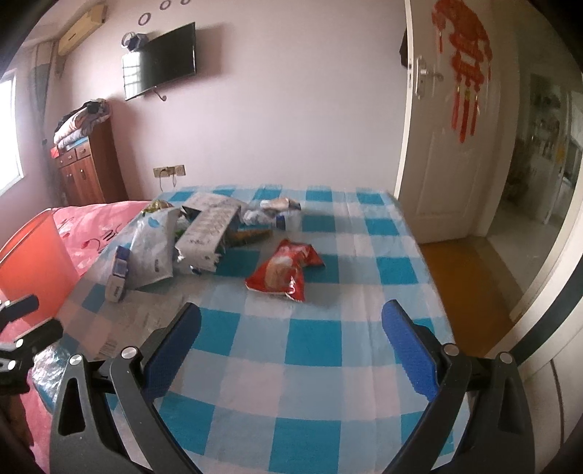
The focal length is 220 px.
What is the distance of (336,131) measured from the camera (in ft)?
4.26

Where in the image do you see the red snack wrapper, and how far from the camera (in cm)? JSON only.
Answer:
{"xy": [284, 270], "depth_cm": 26.0}

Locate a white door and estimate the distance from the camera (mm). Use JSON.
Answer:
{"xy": [448, 139], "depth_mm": 889}

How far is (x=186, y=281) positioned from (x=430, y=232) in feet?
4.61

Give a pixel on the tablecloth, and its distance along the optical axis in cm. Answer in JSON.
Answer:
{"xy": [328, 346], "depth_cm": 21.2}

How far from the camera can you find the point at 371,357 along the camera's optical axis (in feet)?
0.65

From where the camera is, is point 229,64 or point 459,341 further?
point 229,64

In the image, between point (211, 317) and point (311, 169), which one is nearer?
point (211, 317)

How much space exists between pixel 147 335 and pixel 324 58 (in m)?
1.50

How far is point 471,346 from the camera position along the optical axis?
72.9 centimetres

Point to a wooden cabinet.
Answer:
(87,168)

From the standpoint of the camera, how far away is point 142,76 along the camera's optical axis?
3.400ft

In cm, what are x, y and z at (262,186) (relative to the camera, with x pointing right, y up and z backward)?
(-7.4, 13.4, -53.2)

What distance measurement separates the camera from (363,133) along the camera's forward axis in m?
1.28

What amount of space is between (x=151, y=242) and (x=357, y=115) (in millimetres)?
1364

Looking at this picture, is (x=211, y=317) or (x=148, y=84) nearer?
(x=211, y=317)

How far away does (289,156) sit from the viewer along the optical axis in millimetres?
1448

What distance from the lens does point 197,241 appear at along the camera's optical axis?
0.26m

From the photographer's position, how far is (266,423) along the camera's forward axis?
148 mm

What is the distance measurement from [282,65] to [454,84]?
3.285ft

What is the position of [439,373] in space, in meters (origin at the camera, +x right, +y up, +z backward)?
(0.050, -0.045, -0.055)
